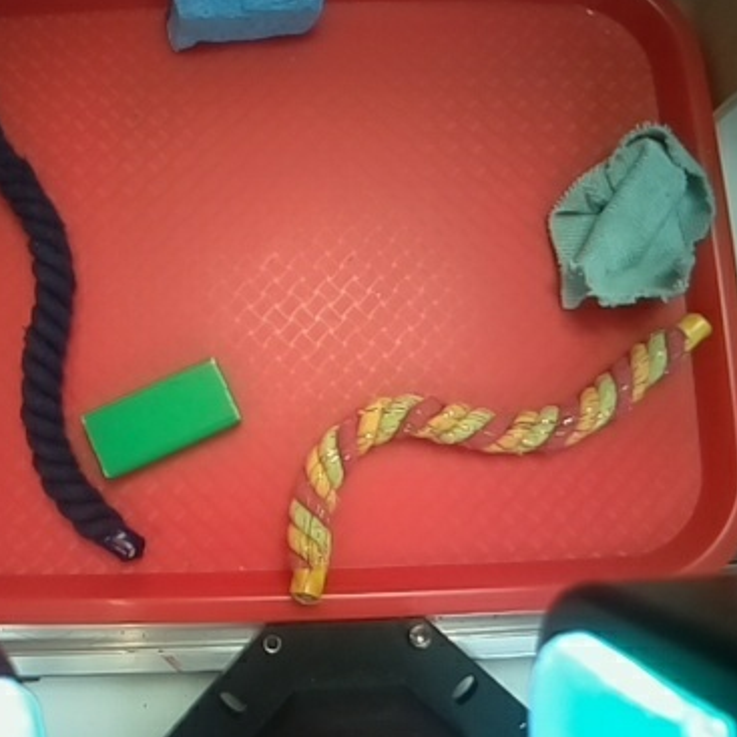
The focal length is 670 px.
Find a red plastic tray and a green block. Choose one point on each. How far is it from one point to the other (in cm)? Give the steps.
Red plastic tray: pixel (288, 587), depth ≈ 26.1 cm
Green block: pixel (161, 418), depth ≈ 26.9 cm
Offset across the image ≈ 8.4 cm
Depth offset = 26.9 - 26.1 = 0.8 cm
Straight-line distance = √(offset across the image² + depth offset²) = √(8.4² + 0.8²) = 8.4 cm
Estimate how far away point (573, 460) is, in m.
0.285
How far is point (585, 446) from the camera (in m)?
0.286
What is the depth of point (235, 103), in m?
0.297
